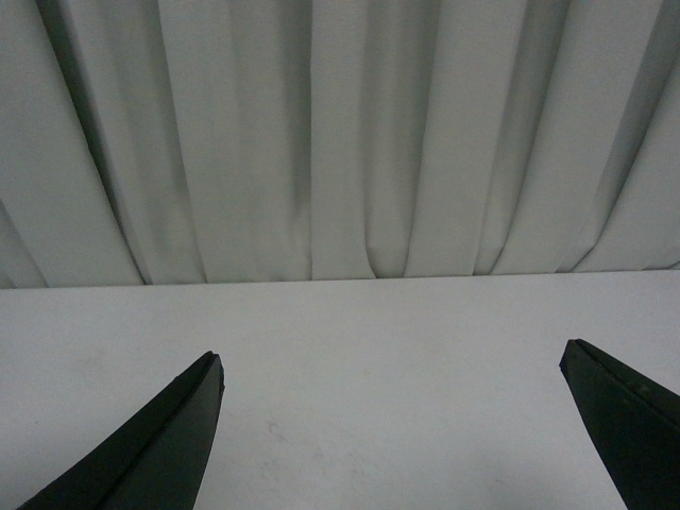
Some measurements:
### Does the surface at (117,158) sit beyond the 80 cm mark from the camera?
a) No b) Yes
a)

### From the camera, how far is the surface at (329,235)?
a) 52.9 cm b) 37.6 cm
a)

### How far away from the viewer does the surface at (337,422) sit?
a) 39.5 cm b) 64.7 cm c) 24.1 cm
a)

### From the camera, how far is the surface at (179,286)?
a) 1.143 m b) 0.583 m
b)

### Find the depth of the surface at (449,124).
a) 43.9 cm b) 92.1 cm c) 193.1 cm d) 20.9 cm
a)

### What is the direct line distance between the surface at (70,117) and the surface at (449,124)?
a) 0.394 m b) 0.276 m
a)

